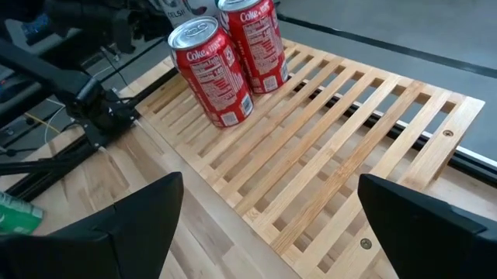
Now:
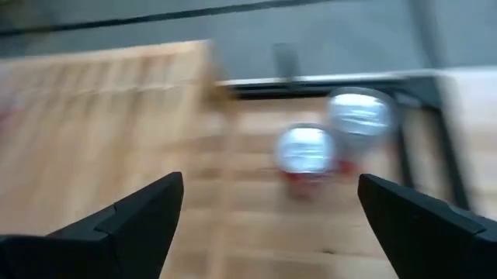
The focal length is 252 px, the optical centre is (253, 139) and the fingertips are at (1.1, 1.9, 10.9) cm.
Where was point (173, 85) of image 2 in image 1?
[436, 134]
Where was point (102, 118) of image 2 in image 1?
[348, 134]
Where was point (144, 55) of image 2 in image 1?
[421, 91]
